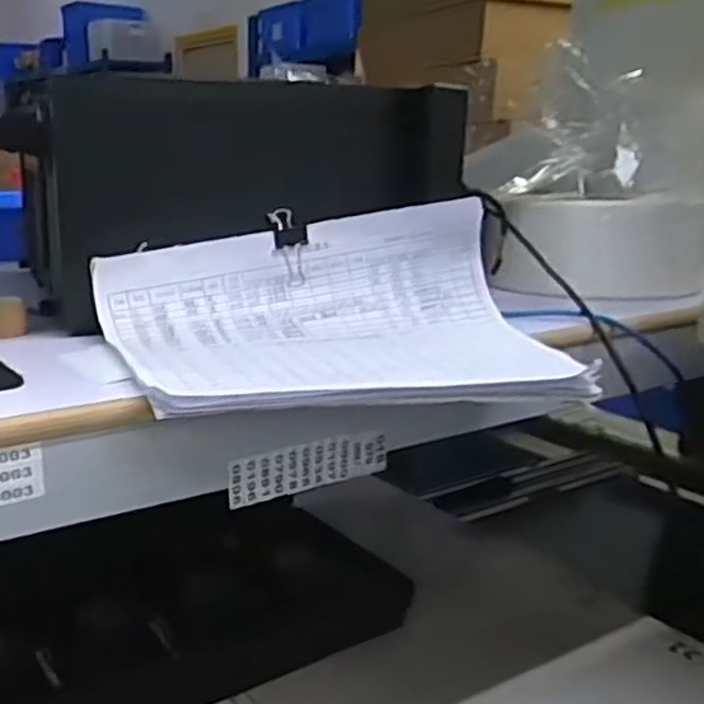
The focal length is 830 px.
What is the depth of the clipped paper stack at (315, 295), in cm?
53.0
